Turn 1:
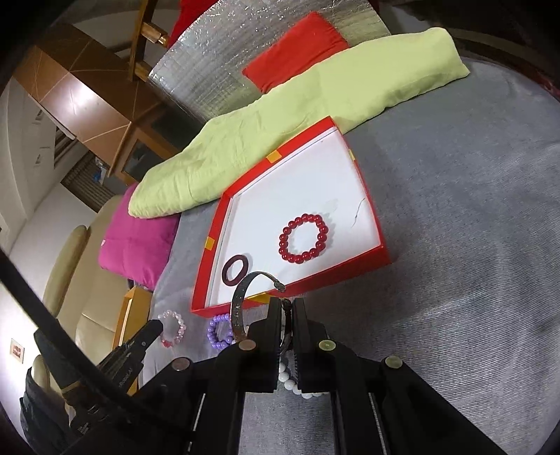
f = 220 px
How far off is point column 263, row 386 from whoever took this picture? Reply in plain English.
Roughly 0.065 metres from the viewpoint.
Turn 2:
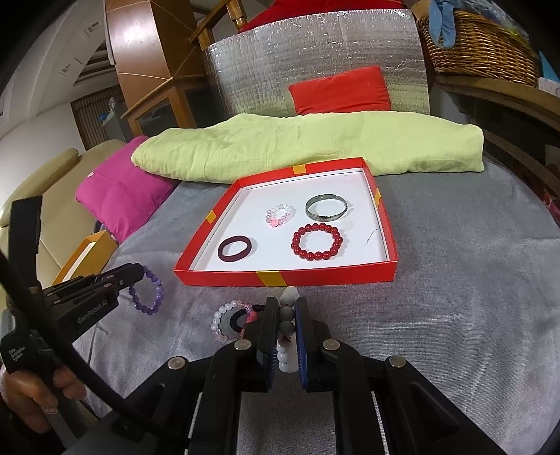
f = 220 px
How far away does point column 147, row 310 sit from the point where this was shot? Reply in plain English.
I'd say 0.206 metres.
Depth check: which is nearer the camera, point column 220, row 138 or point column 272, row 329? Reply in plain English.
Point column 272, row 329 is closer.
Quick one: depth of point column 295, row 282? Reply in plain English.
Approximately 0.219 metres.
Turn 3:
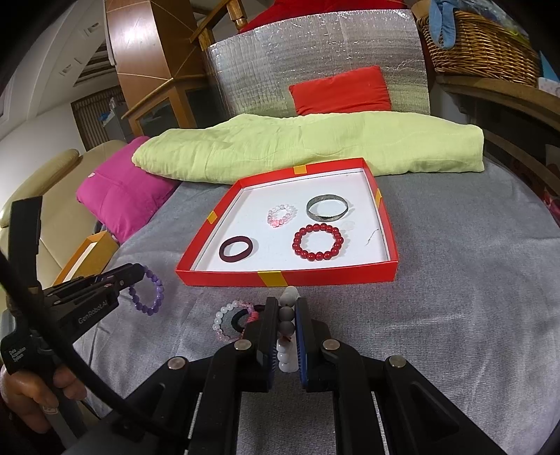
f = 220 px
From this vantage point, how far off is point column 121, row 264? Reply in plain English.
Its depth is about 0.383 metres.
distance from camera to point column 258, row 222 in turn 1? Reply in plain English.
0.320 metres from the camera.
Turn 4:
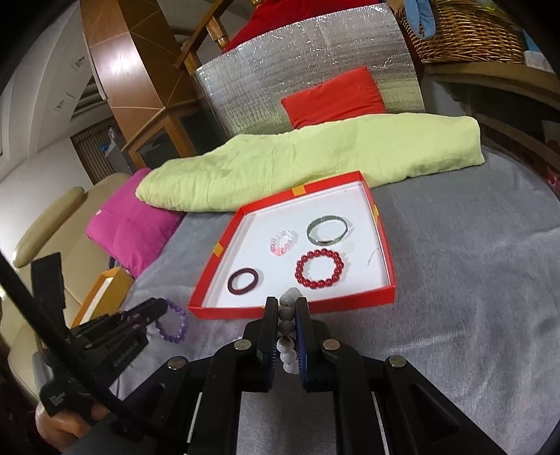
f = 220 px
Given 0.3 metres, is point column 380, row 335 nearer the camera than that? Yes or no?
Yes
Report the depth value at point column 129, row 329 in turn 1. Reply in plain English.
Approximately 0.444 metres.
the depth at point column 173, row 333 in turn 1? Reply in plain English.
Depth: 0.342 metres.
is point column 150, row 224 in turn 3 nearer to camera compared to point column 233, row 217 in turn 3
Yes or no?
No
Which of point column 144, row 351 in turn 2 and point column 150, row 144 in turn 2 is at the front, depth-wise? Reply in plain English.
The nearer one is point column 144, row 351 in turn 2.
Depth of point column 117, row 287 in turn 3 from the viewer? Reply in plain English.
Maybe 0.125 metres.
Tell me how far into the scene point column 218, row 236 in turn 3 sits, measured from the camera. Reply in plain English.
Point column 218, row 236 in turn 3 sits about 0.337 metres away.
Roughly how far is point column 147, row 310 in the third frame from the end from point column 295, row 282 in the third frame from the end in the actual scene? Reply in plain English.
0.176 metres or so.
